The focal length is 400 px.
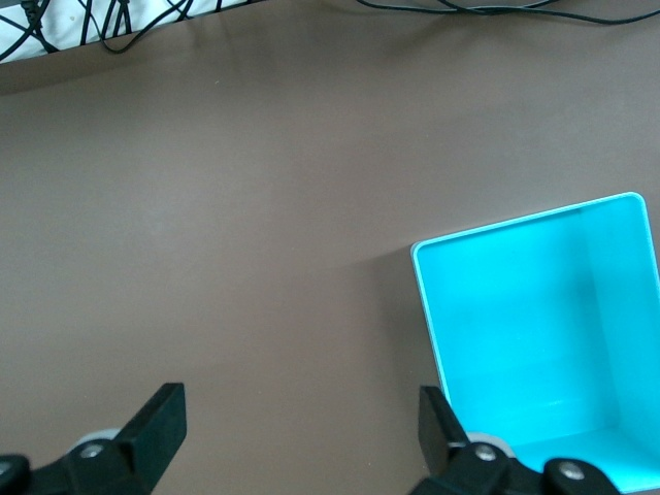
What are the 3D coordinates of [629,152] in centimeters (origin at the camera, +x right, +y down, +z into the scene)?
(37.5, -12.2, 49.8)

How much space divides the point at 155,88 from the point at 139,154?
9.0 centimetres

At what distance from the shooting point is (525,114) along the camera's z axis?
0.502 metres

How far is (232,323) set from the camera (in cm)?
54.2

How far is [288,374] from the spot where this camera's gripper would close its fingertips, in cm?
39.8

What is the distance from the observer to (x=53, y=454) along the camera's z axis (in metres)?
0.565

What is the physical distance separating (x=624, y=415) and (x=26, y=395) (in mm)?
815

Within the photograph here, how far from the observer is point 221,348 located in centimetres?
54.5

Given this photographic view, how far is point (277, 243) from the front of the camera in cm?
53.1

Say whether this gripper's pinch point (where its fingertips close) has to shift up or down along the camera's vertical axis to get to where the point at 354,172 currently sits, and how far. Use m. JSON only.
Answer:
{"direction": "up", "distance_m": 0.159}

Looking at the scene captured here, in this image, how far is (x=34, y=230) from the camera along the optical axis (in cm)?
54.8

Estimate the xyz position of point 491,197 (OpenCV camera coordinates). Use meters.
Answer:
(0.204, -0.066, 0.512)

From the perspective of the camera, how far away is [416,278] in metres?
0.523

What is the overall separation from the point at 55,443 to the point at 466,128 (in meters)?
0.716

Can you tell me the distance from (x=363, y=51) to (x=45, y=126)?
17.28 inches

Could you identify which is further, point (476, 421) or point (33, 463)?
point (33, 463)

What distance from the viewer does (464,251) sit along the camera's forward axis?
519 millimetres

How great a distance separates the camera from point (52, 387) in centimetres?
56.1

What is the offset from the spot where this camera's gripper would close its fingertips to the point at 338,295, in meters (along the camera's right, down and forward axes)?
(0.019, 0.002, 0.368)

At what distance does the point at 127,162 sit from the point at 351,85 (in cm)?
31.6

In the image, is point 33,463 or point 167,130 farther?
point 33,463

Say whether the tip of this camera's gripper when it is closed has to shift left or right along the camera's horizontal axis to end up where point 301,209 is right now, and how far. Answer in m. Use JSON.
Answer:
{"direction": "left", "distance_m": 0.030}

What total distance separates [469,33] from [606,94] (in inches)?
7.40

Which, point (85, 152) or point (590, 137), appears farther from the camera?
point (85, 152)

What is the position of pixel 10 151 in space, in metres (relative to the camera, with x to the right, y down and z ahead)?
(-0.441, -0.135, 0.542)
